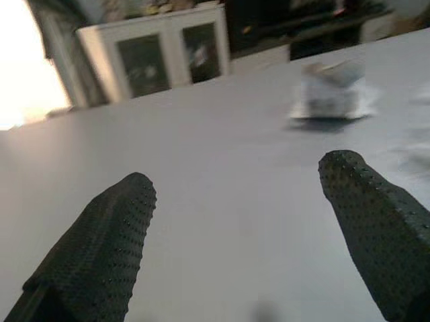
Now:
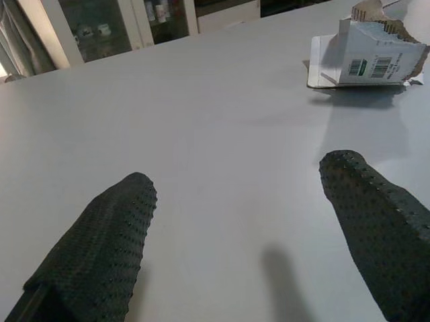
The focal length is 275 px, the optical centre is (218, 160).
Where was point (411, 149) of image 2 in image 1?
hidden
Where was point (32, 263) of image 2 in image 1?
hidden
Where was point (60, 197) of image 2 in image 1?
[113, 179]
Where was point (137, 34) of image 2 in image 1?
[177, 75]
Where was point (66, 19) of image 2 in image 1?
[122, 63]
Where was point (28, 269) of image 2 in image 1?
hidden
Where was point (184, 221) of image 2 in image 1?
[184, 192]
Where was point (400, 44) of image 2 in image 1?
[340, 90]
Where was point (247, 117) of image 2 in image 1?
[240, 137]
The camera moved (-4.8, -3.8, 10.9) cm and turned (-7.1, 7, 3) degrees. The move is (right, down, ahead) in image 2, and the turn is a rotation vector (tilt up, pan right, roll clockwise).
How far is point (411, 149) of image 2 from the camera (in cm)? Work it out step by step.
Match in image 1: hidden, so can't triangulate
Depth ≈ 20.6 cm
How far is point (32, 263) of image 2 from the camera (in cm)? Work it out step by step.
Match in image 1: hidden, so can't triangulate
Depth ≈ 15.9 cm
